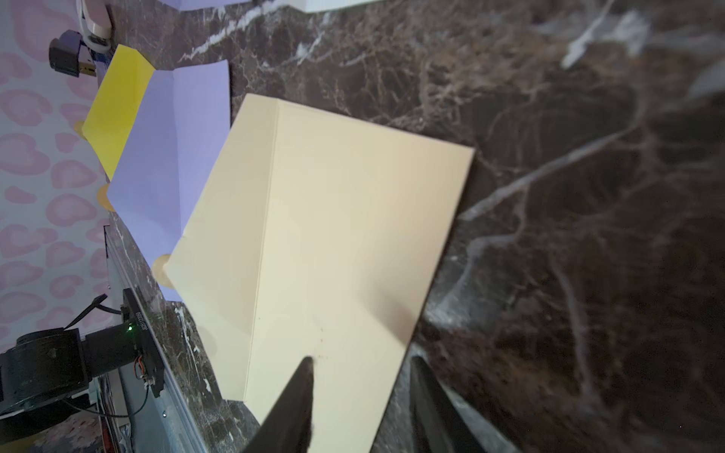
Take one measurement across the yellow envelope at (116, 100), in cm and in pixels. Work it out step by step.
Actual span ≈ 13.8 cm
Edges: (96, 154), (136, 50)
Span in the image = √((136 − 96)² + (154 − 50)²) = 111 px
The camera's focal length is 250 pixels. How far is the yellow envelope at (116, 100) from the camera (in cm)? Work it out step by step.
Distance from the camera = focal length × actual span ÷ span in the image = 250 × 13.8 ÷ 111 = 31.1 cm
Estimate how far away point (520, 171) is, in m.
0.07
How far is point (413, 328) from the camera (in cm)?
10.2
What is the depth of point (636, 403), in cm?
6.4
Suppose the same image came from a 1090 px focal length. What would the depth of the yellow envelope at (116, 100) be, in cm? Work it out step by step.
Distance from the camera = focal length × actual span ÷ span in the image = 1090 × 13.8 ÷ 111 = 135.5 cm
